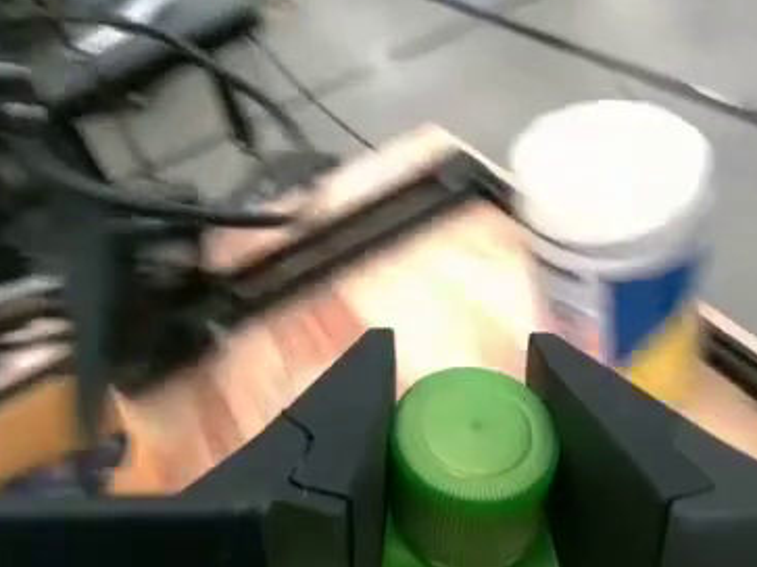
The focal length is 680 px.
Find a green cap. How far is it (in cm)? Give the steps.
Location: (474, 436)
Edge pixels: (396, 468), (552, 473)
Apparent span = √((552 - 396)² + (473 - 468)²) = 156 px
True span ≈ 1.9 cm
Depth = focal length · true span / apparent span = 680 · 1.9 / 156 = 8.3 cm
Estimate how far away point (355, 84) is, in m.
3.260
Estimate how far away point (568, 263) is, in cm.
38.9
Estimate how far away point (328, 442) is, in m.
0.069
